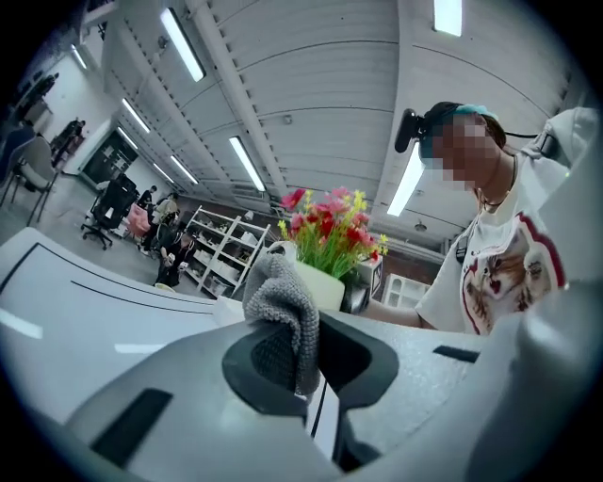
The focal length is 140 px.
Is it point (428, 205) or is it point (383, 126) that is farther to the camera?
point (428, 205)

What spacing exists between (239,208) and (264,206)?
1.20m

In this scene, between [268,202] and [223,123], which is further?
[268,202]

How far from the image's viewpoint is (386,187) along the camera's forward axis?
6.835ft

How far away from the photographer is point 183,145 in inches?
115.37

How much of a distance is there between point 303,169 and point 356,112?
1.39 m

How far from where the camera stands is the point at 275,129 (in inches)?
75.78

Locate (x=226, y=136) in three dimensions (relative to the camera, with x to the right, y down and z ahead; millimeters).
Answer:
(-1584, -2126, 2346)

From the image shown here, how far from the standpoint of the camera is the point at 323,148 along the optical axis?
6.407 feet

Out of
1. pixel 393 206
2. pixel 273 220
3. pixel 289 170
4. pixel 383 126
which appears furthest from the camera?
pixel 273 220

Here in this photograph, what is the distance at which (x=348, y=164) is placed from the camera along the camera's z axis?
2.04 metres

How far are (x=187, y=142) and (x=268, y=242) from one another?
361.7 centimetres

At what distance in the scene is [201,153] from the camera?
2.94m

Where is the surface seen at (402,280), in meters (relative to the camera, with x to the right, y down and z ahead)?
(1.940, 0.804, 2.420)

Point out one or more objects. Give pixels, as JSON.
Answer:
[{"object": "cloth", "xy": [282, 302]}]

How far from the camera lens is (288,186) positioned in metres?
3.18

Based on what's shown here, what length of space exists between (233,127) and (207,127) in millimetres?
774

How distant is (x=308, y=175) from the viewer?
2617mm
